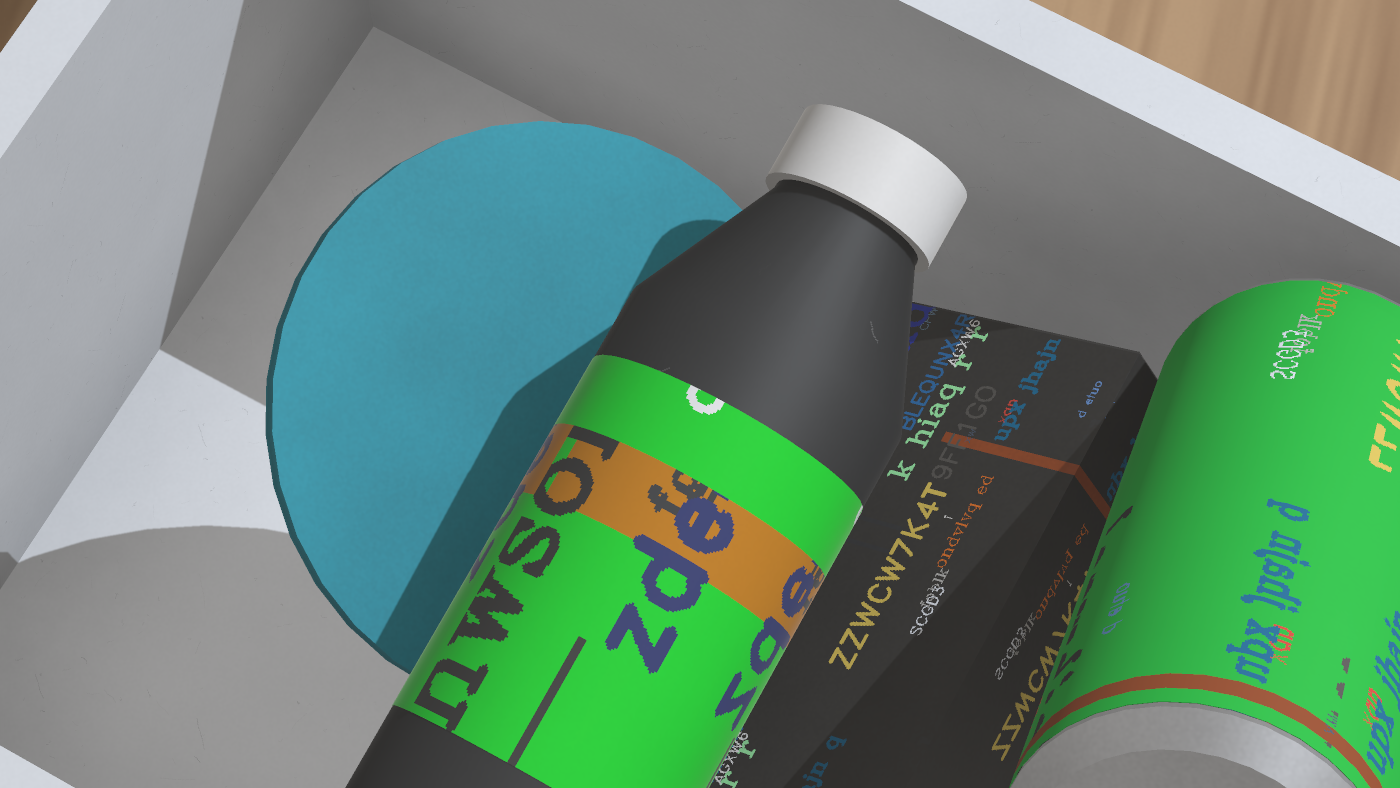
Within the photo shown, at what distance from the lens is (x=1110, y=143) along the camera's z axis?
0.511 m

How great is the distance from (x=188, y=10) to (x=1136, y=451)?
0.612 ft

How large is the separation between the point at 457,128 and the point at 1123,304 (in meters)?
0.148

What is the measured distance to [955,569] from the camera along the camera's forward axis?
0.504m

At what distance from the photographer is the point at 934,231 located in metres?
0.483

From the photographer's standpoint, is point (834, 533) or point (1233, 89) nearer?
point (834, 533)

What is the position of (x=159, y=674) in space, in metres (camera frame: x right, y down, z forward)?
(-0.104, 0.054, 0.584)

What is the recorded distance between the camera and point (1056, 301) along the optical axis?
1.895 feet

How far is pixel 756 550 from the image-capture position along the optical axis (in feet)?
1.504

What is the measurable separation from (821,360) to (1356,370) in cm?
8.4

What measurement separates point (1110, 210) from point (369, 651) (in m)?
0.167

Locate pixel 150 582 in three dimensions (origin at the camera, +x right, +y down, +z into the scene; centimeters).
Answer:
(-10.7, 3.7, 59.1)

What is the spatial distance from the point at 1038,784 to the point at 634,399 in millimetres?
96

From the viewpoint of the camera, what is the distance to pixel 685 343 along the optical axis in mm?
463

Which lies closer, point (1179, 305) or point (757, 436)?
point (757, 436)

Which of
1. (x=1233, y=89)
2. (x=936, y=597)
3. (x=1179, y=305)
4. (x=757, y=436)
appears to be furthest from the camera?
(x=1233, y=89)

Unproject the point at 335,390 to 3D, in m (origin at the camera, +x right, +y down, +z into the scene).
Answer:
(-0.058, -0.001, 0.487)

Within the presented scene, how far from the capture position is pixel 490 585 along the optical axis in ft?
1.514

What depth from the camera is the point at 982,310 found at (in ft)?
1.966

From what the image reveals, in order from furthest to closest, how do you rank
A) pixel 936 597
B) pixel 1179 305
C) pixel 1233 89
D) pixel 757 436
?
pixel 1233 89 > pixel 1179 305 > pixel 936 597 > pixel 757 436

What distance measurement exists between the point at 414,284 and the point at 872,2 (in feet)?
0.299

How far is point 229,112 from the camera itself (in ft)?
1.903

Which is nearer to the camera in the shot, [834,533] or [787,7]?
[834,533]
